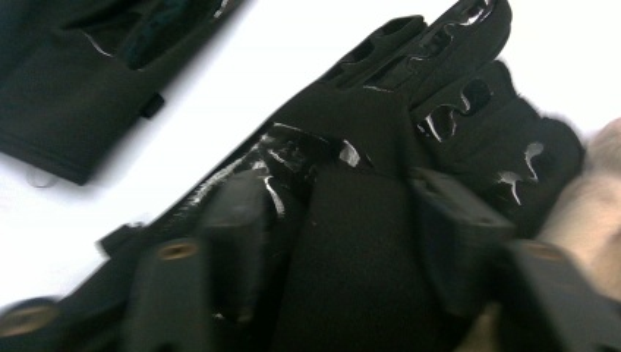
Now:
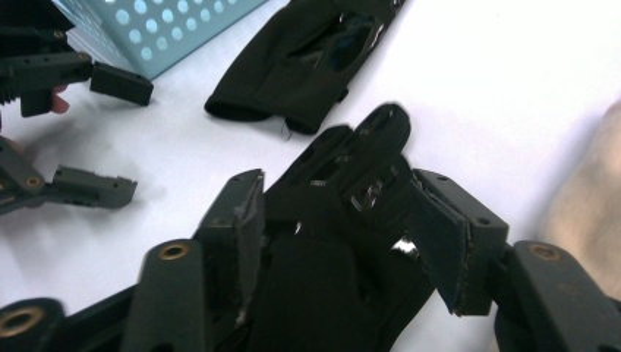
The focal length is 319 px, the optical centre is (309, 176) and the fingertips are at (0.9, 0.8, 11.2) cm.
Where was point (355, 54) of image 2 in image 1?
[180, 34]
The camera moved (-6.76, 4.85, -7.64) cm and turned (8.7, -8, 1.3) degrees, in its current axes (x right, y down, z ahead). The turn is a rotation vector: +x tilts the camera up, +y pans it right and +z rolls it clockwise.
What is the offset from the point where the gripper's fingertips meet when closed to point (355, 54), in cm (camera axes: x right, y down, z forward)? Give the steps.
In image 1: (180, 34)
Lens distortion: small
Without the rotation = (180, 34) rotated by (-8.7, 8, -1.3) degrees = (232, 96)
Parallax in x = 232 - 355 = -123 px
Pixels from centre = 232 - 309 = -77 px
Depth = (focal length · move right - pixels from centre · move ahead) / parallax = (319 · (-6.76) - (-77) · (-7.64)) / (-123) = (-2156.44 - 588.28) / (-123) = -2744.72 / (-123) = 22.3 cm
Right of the camera = (x - centre x) · depth / focal length = (355 - 309) · 22.3 / 319 = 3.2 cm
Down from the camera = (y - centre y) · depth / focal length = (54 - 176) · 22.3 / 319 = -8.5 cm
From the fingertips = (right, down, depth) - fingertips = (3.2, -8.5, 22.3) - (0.9, 0.8, 11.2) = (2.3, -9.3, 11.1) cm
Would the fingertips close on that exact spot? no
